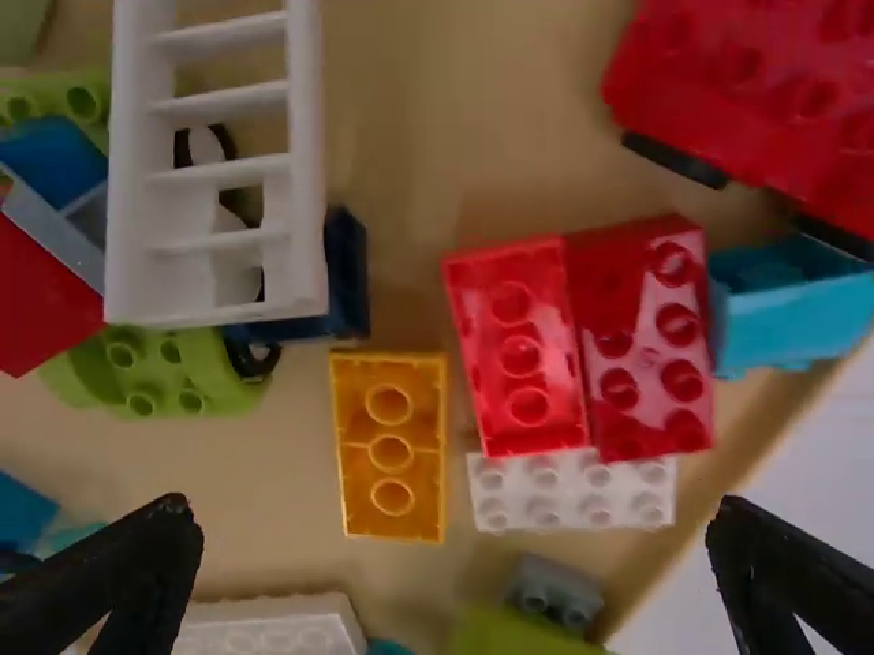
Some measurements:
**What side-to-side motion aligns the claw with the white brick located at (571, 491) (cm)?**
3.9 cm to the right

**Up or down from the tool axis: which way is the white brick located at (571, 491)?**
down

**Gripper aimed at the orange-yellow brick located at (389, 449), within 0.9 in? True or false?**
false

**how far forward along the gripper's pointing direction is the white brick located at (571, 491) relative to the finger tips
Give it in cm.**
6.2 cm

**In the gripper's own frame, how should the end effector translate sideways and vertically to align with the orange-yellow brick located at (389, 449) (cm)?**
1.8 cm to the left, 3.0 cm down

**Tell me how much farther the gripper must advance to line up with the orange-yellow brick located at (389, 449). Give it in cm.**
5.9 cm

